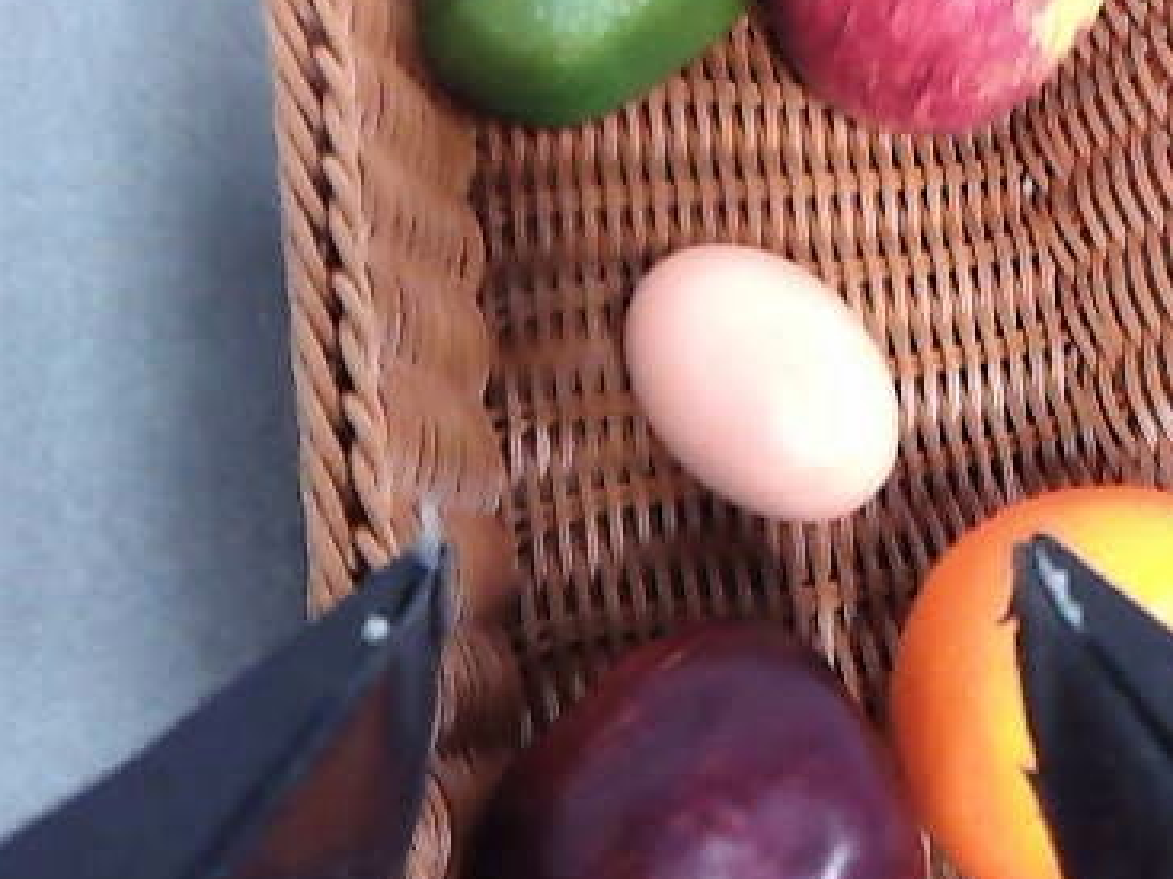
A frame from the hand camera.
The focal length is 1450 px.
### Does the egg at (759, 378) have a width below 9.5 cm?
Yes

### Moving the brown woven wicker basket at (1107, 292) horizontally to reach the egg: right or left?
left

